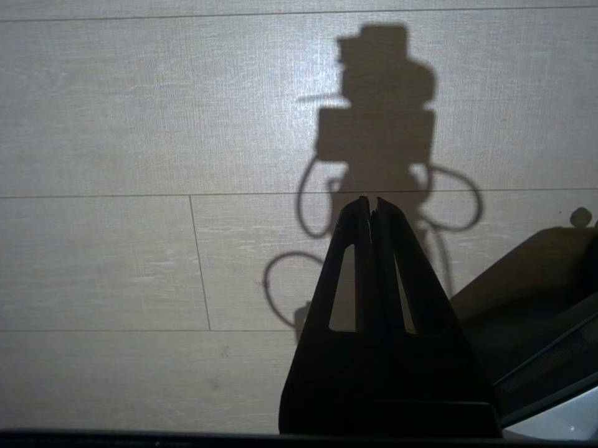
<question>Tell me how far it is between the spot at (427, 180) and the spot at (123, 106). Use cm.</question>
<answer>roughly 36 centimeters</answer>
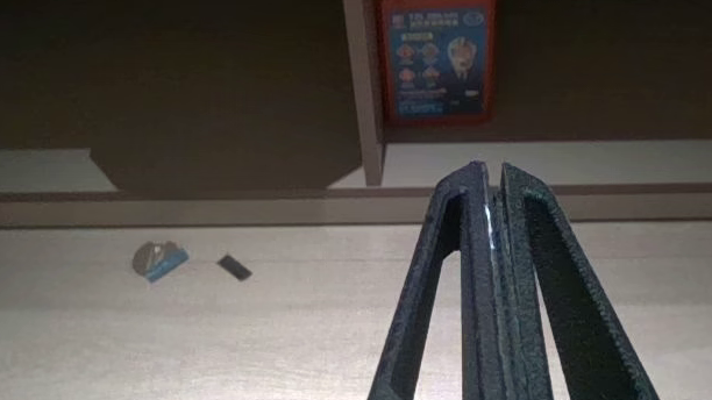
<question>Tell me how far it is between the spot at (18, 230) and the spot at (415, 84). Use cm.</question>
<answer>roughly 55 centimeters</answer>
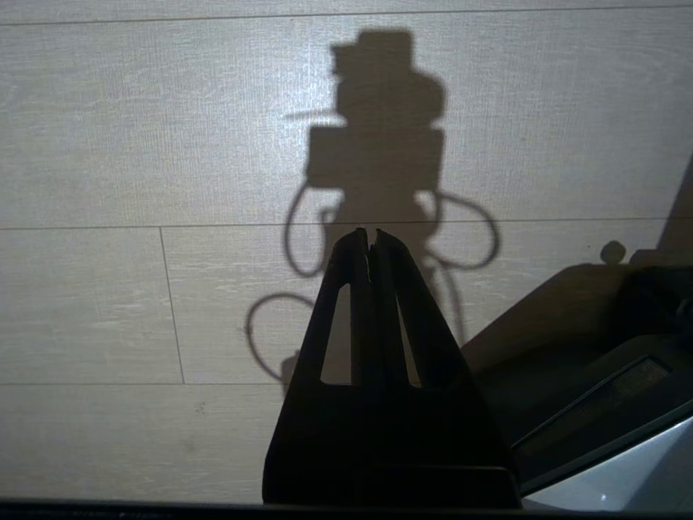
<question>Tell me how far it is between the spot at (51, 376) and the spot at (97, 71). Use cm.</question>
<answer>roughly 36 centimeters</answer>
